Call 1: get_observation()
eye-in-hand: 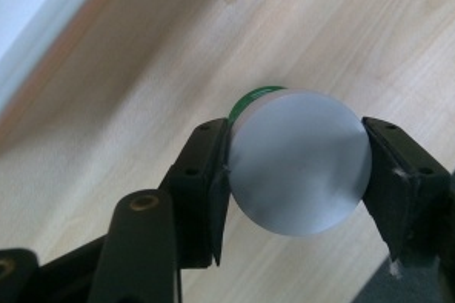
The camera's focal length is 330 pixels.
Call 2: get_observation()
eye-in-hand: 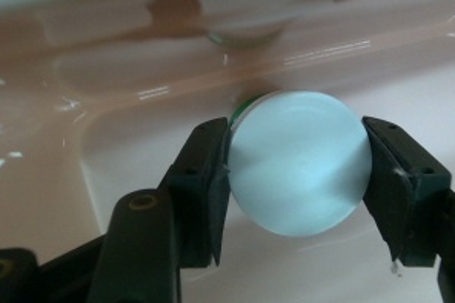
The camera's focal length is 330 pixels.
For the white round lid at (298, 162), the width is 39 mm.
